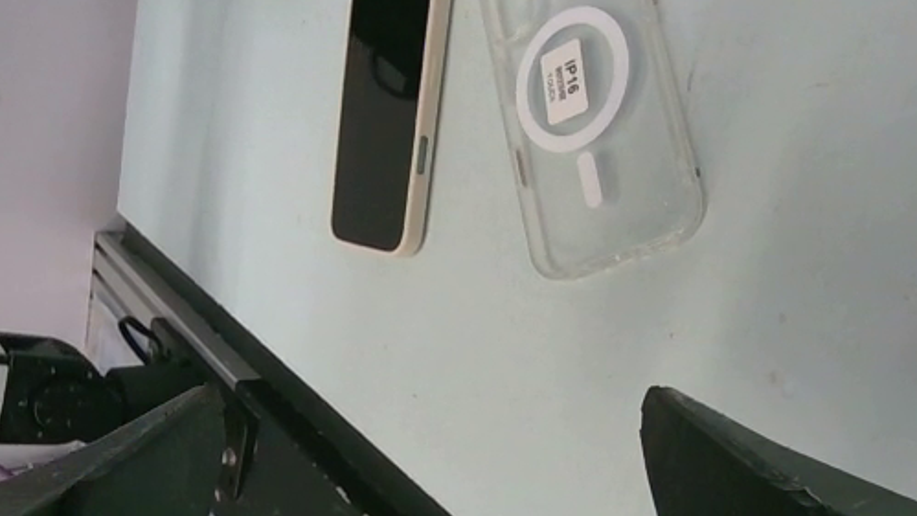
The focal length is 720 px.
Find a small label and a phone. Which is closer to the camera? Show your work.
Small label: at (563, 67), depth ≈ 28.8 cm
Phone: at (399, 19), depth ≈ 36.0 cm
Compare the depths: 28.8 < 36.0
Closer to the camera: small label
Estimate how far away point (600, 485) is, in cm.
29.0
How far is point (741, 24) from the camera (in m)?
0.240
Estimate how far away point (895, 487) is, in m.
0.209
